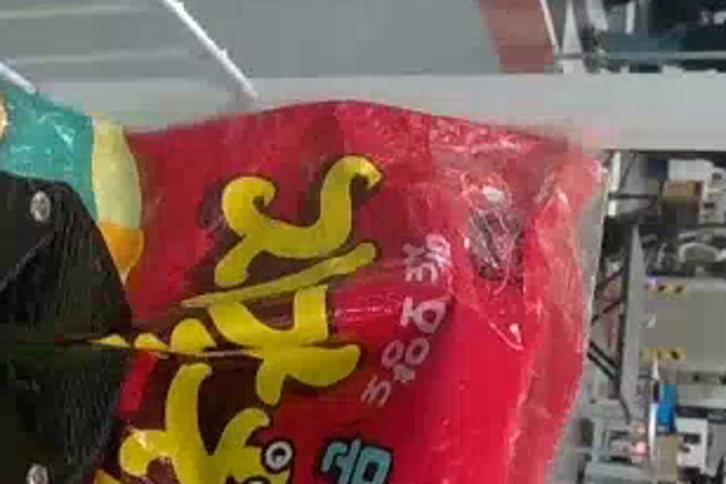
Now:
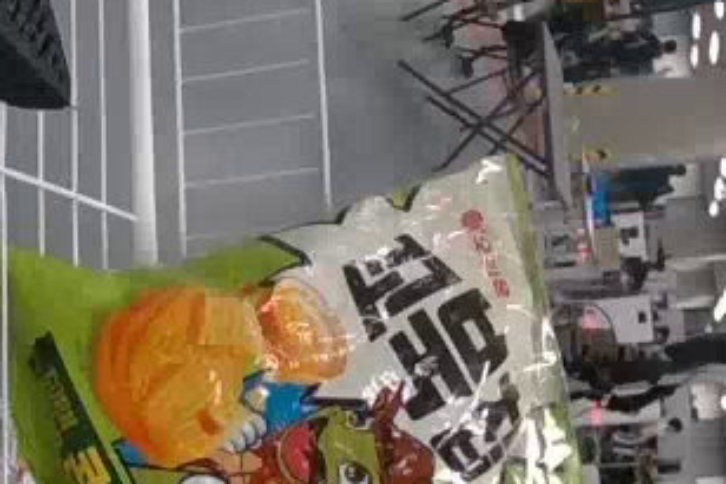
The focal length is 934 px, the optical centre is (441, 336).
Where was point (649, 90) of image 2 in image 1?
out of view
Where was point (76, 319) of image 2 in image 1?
out of view
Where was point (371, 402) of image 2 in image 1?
out of view
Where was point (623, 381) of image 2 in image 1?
out of view
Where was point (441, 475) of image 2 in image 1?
out of view
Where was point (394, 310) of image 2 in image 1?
out of view
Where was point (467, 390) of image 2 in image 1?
out of view
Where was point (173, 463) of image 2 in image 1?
out of view
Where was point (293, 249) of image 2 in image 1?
out of view
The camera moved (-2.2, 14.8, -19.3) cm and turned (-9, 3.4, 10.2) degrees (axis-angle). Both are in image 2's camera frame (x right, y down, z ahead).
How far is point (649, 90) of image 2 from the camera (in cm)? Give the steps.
Match in image 1: out of view, so can't triangulate
Depth by eye ≈ 606.9 cm
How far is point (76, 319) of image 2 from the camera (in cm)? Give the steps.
Match in image 1: out of view, so can't triangulate
Depth by eye ≈ 35.8 cm
